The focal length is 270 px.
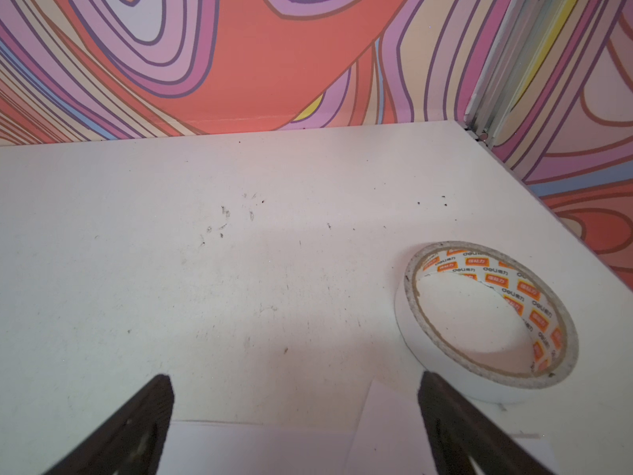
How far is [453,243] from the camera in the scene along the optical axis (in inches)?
7.72

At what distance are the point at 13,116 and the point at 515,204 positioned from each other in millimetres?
632

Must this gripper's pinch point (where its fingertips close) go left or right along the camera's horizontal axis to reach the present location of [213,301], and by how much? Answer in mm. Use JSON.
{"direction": "left", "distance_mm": 66}

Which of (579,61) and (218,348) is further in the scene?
(579,61)

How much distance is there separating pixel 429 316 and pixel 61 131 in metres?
0.52

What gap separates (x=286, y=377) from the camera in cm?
15.7

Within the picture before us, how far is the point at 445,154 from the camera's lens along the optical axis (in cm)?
32.3

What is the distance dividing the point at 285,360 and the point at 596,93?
363 mm

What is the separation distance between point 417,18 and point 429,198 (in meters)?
0.22

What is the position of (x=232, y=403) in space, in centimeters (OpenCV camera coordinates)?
(-4.8, 8.8, 14.7)

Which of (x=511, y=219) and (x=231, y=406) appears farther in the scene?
(x=511, y=219)

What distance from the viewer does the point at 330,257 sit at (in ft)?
0.71

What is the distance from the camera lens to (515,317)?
187 mm

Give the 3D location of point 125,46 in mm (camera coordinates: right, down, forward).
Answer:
(-239, -224, 310)

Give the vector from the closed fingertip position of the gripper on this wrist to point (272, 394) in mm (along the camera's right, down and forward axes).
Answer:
(-16, 34, 57)

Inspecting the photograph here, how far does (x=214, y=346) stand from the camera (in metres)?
0.17

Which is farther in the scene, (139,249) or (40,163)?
(40,163)

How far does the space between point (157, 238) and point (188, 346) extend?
0.11 meters

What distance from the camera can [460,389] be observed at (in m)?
0.15

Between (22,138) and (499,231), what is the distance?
616mm

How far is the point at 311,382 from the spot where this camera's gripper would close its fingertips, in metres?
0.07

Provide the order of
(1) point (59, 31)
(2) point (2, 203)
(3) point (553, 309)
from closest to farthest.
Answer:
(3) point (553, 309) < (2) point (2, 203) < (1) point (59, 31)

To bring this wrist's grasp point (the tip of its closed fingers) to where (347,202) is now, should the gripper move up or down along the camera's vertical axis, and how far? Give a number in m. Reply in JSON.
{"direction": "up", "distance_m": 0.082}

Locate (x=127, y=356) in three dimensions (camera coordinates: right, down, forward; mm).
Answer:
(-121, 71, 160)

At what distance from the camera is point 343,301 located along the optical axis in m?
0.19

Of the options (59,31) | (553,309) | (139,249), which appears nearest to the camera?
(553,309)

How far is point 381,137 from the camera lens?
1.149ft
